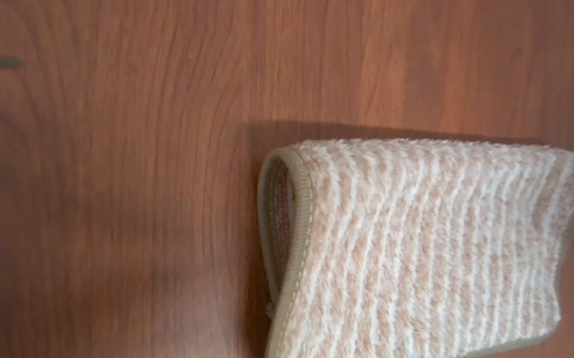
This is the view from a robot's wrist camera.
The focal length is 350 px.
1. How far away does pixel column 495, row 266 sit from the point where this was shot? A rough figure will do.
Its depth is about 9 inches.
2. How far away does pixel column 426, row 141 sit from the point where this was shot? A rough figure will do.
Its depth is about 8 inches.
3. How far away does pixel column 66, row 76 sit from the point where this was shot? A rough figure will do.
Its depth is about 5 inches.
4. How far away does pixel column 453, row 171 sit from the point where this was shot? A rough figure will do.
Its depth is about 8 inches.
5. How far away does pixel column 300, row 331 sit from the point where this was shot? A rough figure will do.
Its depth is about 6 inches.
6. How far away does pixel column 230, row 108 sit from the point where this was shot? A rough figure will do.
Its depth is about 6 inches.
